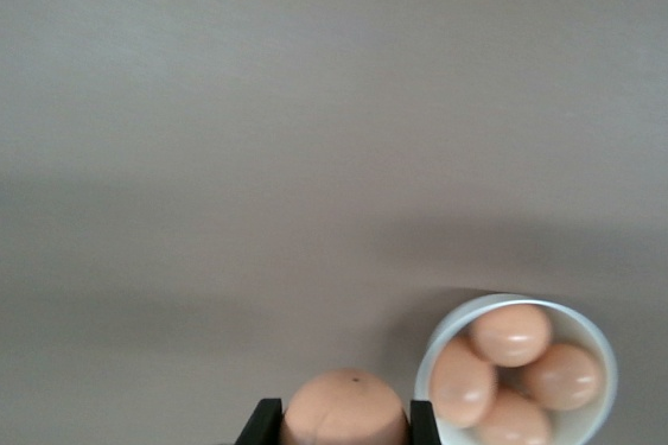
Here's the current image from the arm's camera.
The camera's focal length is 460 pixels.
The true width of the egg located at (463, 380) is 3.9 cm.
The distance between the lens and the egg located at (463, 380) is 27.5 cm.
